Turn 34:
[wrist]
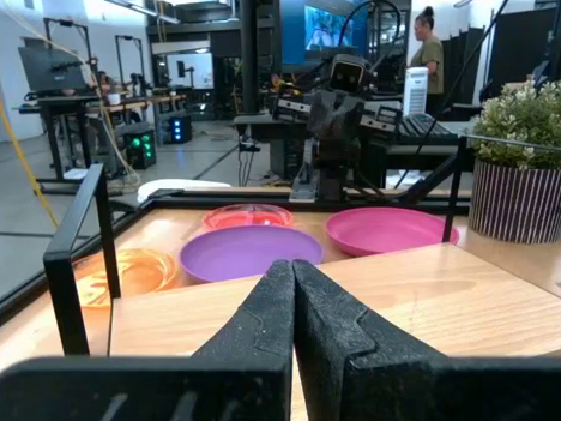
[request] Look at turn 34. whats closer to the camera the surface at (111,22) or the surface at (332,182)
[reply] I'd say the surface at (332,182).
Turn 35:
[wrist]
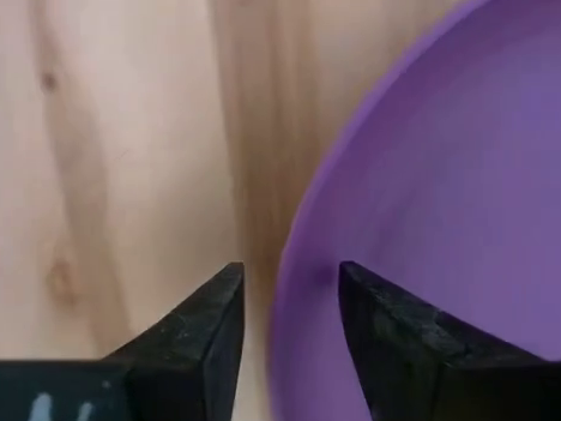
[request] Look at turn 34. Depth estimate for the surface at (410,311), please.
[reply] Close to 36.0 cm.
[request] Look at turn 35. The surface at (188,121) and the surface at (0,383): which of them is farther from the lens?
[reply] The surface at (188,121) is further away.
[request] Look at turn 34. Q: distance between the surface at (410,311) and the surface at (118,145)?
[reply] It comes to 432.9 cm.
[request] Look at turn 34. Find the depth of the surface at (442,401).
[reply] 3.6 cm from the camera.
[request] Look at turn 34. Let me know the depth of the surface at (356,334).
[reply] The surface at (356,334) sits about 6.5 cm away.
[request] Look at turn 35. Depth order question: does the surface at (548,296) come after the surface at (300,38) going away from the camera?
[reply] Yes
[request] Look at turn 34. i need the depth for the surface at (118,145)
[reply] Around 416.4 cm.
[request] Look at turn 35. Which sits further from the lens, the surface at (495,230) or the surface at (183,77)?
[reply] The farther one is the surface at (495,230).
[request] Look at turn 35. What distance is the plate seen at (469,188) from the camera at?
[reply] Looks like 12.5 cm.
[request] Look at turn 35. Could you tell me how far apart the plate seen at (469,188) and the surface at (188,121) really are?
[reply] Best guess: 8.9 cm.
